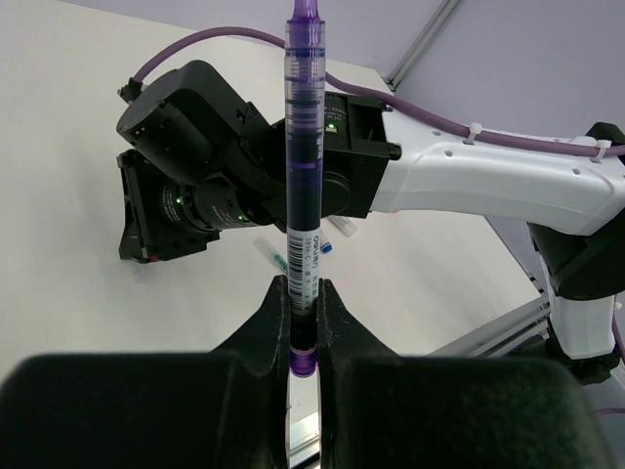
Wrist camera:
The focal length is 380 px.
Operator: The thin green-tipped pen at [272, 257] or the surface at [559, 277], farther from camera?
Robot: the thin green-tipped pen at [272, 257]
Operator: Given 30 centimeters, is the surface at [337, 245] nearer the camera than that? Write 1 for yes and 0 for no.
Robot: 0
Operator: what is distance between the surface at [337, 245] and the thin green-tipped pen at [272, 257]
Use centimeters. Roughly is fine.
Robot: 11 centimeters
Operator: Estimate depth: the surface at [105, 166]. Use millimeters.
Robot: 456 millimeters
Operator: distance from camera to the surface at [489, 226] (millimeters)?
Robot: 831 millimeters
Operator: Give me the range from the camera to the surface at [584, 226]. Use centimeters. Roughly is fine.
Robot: 28 centimeters
